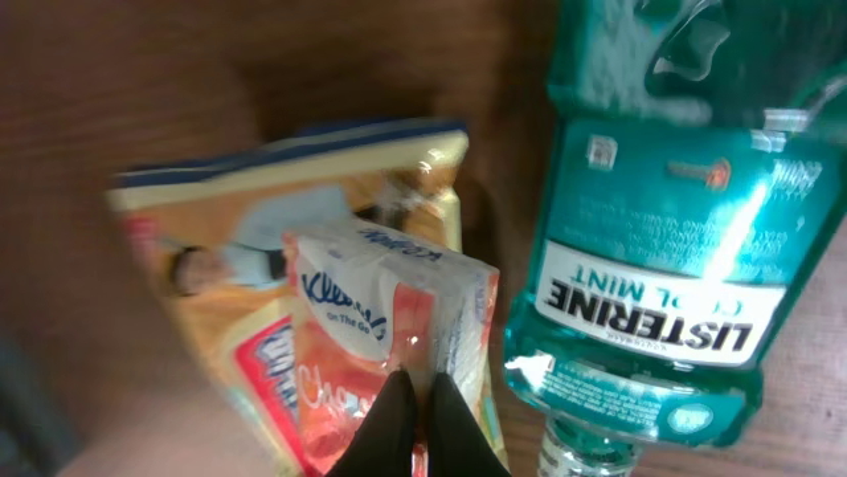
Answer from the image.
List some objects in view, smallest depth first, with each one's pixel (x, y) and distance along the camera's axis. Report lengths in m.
- teal mouthwash bottle: [695, 182]; 0.095 m
- yellow snack bag: [207, 235]; 0.137 m

